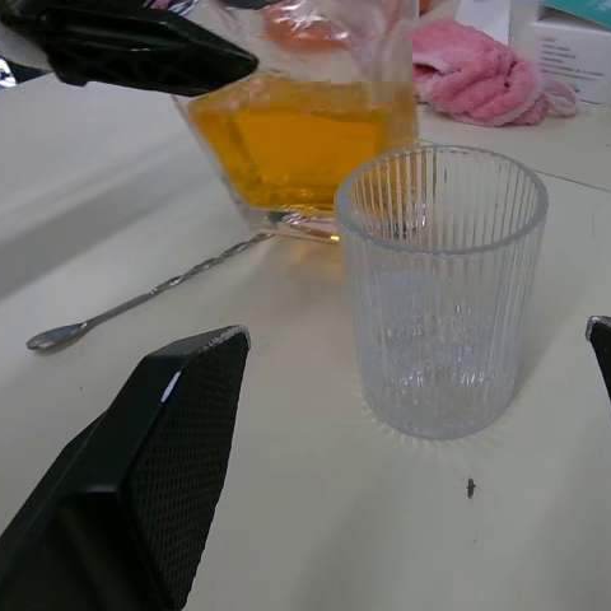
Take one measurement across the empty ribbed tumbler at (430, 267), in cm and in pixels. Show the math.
Actual size ≈ 11.2 cm
Edges: (402, 431), (451, 145)
Size in the image = √((451 − 402)² + (431 − 145)²) = 290 px
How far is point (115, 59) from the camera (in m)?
0.176
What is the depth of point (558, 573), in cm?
15.7
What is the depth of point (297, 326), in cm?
24.6
